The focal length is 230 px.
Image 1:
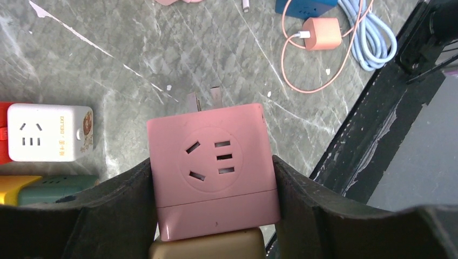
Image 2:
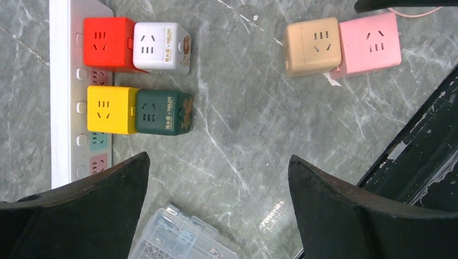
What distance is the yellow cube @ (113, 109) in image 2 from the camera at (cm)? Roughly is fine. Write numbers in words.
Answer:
twenty-nine centimetres
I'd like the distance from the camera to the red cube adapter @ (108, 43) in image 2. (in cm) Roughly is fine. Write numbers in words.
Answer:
twenty-eight centimetres
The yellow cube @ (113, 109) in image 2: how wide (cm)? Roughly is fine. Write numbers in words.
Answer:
six centimetres
